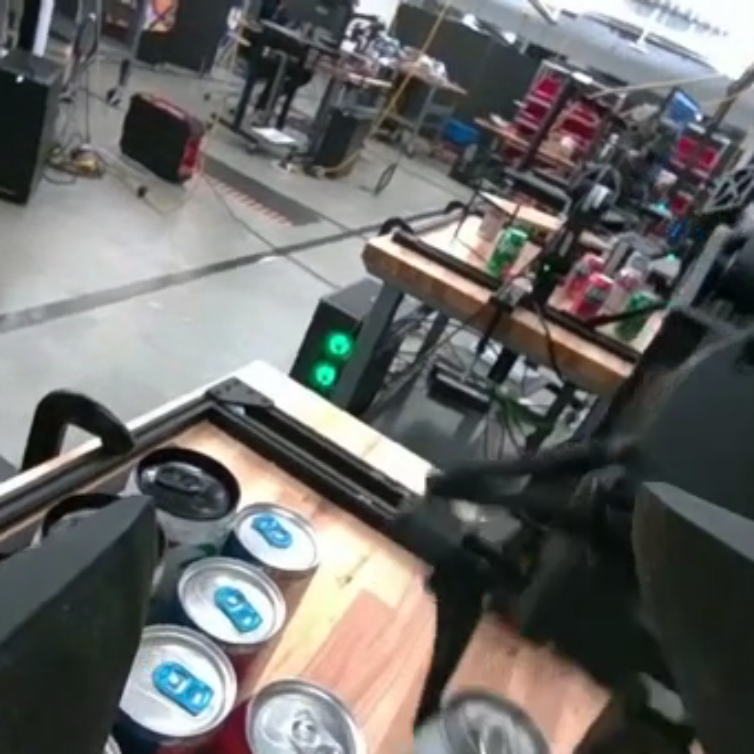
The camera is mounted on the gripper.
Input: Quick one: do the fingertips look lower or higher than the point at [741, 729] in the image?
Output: In the image, the fingertips appear higher than the point at [741, 729].
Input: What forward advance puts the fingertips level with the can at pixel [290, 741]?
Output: The can at pixel [290, 741] is 0.135 m ahead.
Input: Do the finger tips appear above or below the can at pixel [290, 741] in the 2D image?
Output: The finger tips appear above the can at pixel [290, 741] in the 2D image.
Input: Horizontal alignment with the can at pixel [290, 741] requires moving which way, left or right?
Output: Left.
